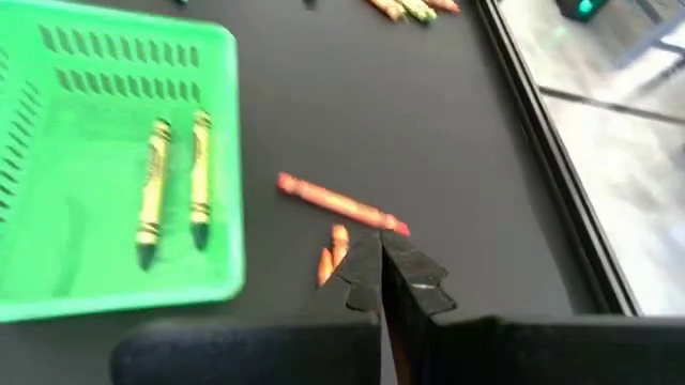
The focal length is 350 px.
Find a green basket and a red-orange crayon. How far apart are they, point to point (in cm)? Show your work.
Green basket: at (108, 70), depth ≈ 19.9 cm
Red-orange crayon: at (313, 193), depth ≈ 22.8 cm
Difference in the image plane ≈ 13.6 cm
Depth difference = 22.8 - 19.9 = 2.9 cm
Distance = √(difference in the image plane² + depth difference²) = √(13.6² + 2.9²) = 13.9 cm
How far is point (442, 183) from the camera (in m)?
0.27
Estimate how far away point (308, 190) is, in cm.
22.7
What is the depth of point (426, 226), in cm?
24.9
